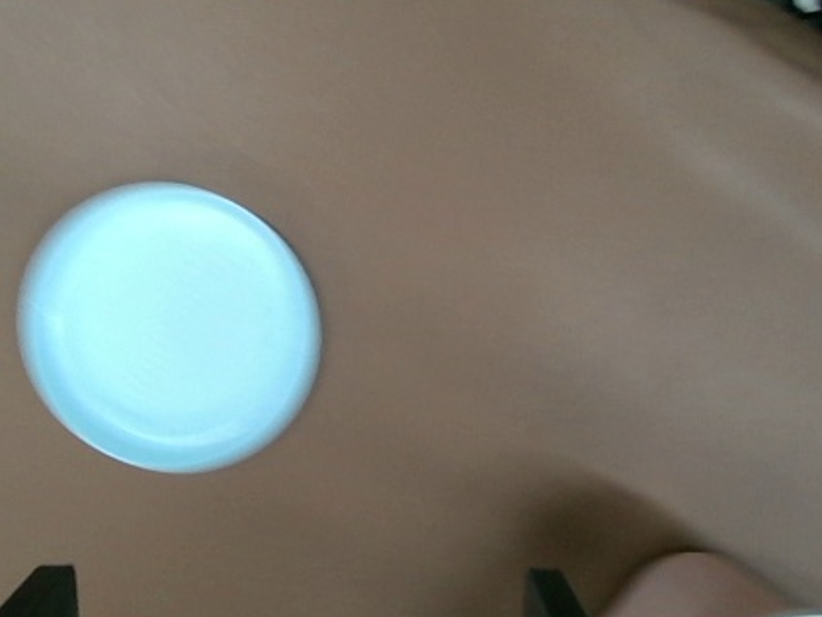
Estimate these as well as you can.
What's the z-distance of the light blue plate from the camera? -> About 49.9 centimeters from the camera.
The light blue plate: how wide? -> About 19.4 centimeters across.
